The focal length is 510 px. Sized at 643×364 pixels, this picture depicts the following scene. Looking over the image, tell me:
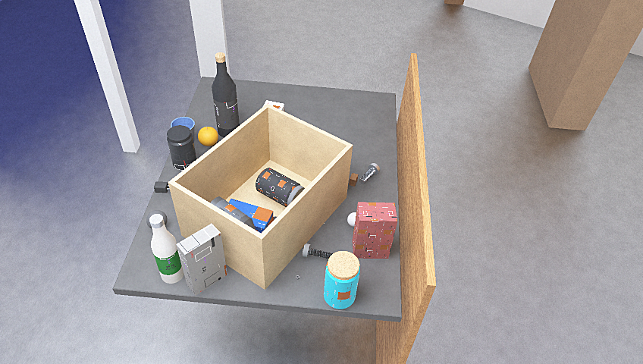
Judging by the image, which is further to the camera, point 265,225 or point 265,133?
point 265,133

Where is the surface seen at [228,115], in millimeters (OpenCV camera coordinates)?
(-303, -216, 1651)

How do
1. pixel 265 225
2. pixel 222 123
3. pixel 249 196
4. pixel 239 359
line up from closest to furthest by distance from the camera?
1. pixel 265 225
2. pixel 249 196
3. pixel 222 123
4. pixel 239 359

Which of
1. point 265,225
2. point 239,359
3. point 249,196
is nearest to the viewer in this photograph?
point 265,225

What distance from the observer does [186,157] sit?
1.565 metres

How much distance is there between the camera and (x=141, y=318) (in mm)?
2098

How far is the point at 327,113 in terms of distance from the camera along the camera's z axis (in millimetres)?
1835

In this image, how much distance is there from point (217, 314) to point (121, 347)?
0.387 meters

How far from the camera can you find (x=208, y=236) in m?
1.208

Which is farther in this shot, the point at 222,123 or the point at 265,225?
the point at 222,123

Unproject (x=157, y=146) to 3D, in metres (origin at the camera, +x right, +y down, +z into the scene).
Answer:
(-0.909, -0.195, 2.804)

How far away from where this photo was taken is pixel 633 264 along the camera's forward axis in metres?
2.405

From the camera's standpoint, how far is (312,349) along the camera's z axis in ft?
6.694

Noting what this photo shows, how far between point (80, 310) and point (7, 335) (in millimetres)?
278

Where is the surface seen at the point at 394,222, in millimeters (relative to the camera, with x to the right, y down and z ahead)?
(187, 103, 1292)

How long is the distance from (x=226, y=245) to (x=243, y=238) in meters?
0.100

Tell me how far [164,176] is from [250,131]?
0.331 m

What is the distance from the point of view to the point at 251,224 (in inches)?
51.33

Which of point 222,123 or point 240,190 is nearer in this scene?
point 240,190

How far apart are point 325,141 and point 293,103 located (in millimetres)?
474

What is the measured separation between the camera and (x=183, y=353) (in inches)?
79.01

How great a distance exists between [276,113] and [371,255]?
0.497 m

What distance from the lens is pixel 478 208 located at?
2603mm
